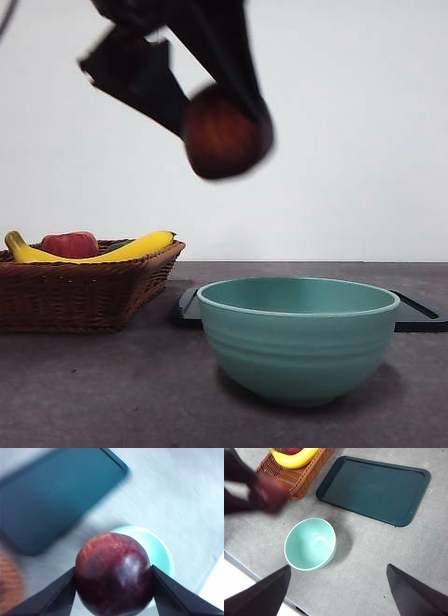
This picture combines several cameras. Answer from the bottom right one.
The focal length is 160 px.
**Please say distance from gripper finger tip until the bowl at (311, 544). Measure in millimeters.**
278 millimeters

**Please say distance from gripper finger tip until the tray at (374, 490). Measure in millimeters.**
327 millimeters

